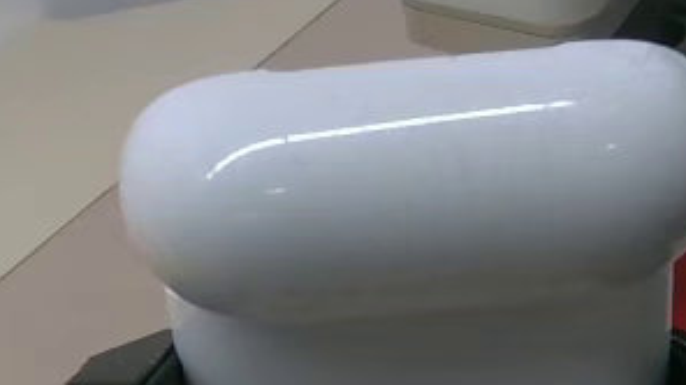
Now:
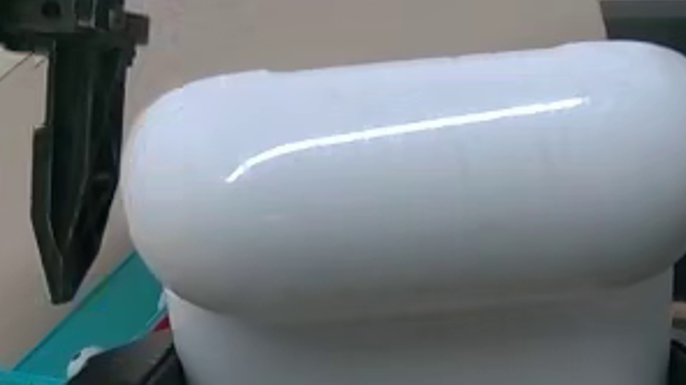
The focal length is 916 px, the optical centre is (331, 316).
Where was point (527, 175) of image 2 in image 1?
moved
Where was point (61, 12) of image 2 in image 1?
moved
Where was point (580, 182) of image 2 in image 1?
moved
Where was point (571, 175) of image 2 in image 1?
moved
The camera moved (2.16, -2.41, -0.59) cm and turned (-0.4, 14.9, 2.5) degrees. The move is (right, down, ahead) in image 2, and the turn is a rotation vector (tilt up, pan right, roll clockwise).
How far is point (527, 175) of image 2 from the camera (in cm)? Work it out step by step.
Same point in image 1: it moved, so can't triangulate
Estimated depth ~ 7.2 cm
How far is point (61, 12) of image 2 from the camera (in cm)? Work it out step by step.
Same point in image 1: it moved, so can't triangulate
Estimated depth ~ 22.8 cm
